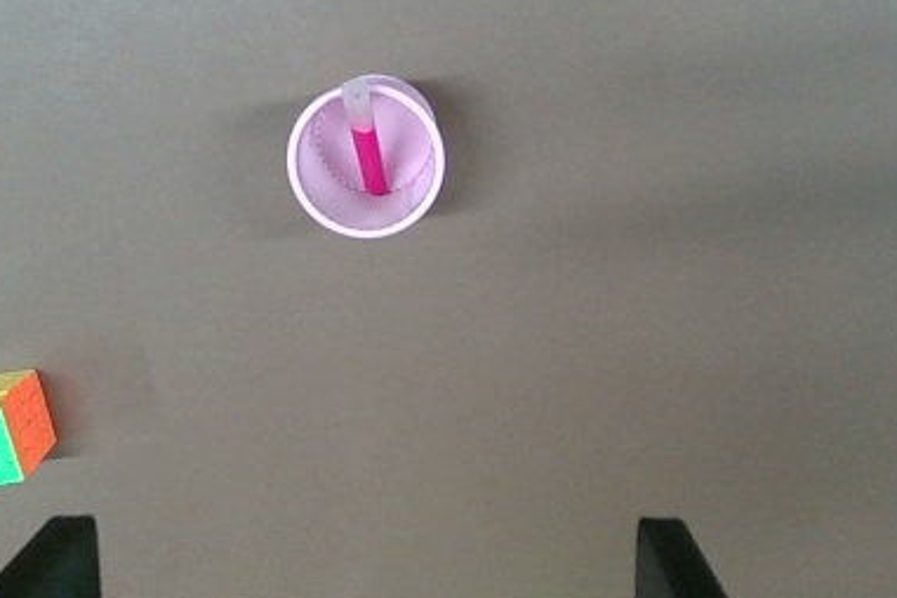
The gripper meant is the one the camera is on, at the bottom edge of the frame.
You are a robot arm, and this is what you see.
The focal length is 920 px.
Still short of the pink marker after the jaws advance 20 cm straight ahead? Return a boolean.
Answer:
true
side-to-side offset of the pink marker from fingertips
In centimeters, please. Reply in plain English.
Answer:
The left-right offset of the pink marker with respect to the end effector is 2.9 cm to the left.
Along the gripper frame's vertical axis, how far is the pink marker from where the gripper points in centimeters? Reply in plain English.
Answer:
Viewed through the wrist-mounted camera, the pink marker is displaced vertically from the gripper's boresight by 10.9 cm up.
